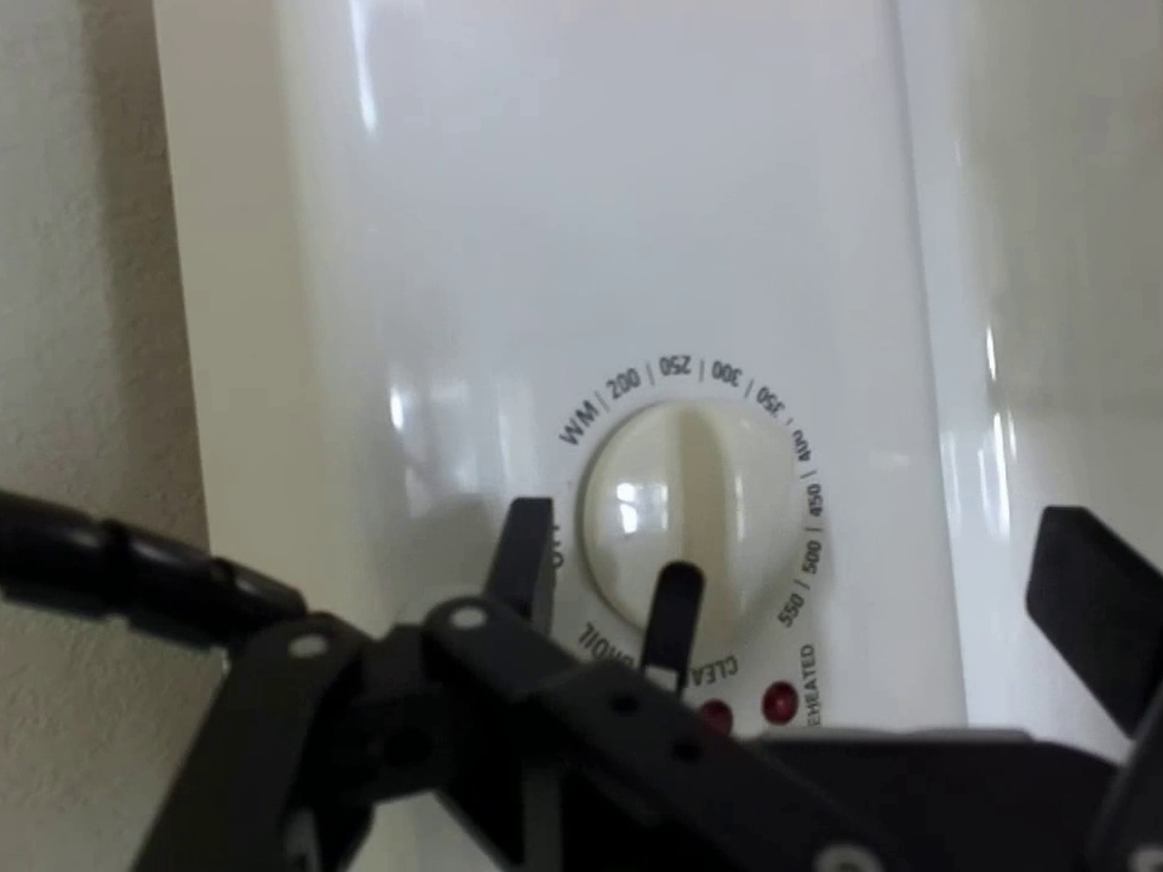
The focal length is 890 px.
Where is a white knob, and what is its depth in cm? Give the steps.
Pixel: (689, 486)
Edge pixels: (632, 622), (753, 411)
Apparent size = sqrt((753 - 632)^2 + (622 - 411)^2) = 243 px
Actual size: about 5.3 cm
Depth = focal length * actual size / apparent size = 890 * 5.3 / 243 = 19.4 cm
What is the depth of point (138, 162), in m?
0.309
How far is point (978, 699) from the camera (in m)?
0.335
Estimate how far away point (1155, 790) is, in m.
0.077
